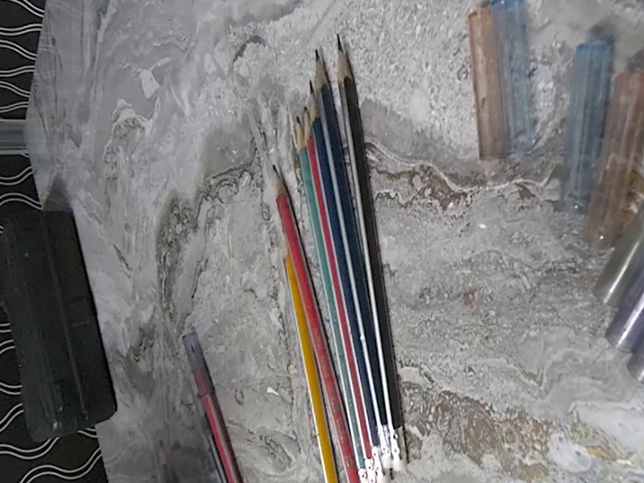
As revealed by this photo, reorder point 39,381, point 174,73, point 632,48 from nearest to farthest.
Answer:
point 632,48 → point 174,73 → point 39,381

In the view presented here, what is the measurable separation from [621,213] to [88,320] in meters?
0.646

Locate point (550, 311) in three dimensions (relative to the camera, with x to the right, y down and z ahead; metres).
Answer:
(0.079, 0.022, 0.181)

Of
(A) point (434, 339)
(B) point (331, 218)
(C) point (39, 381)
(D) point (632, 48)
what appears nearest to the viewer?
(D) point (632, 48)

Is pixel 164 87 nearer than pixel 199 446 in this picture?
Yes

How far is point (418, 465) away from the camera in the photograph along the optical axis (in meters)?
0.250

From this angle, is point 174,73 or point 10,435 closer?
point 174,73

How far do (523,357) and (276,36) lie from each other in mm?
204

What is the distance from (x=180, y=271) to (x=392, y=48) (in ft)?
0.933

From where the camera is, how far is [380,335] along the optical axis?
0.848 feet

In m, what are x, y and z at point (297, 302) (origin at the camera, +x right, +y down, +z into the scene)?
(-0.011, 0.032, 0.315)

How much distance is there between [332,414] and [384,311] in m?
0.080

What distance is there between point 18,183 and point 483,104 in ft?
2.943

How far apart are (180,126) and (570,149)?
1.041ft

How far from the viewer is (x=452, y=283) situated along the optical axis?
22.0 centimetres

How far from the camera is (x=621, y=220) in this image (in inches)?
6.12

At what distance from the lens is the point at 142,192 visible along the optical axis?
0.517 m

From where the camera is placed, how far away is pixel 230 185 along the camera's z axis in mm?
376

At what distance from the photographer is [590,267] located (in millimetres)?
166

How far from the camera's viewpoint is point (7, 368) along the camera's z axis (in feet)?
2.764

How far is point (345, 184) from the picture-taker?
0.876 feet

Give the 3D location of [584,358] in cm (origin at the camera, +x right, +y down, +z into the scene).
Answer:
(8.7, 3.6, 17.1)

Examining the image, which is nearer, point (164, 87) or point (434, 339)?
point (434, 339)
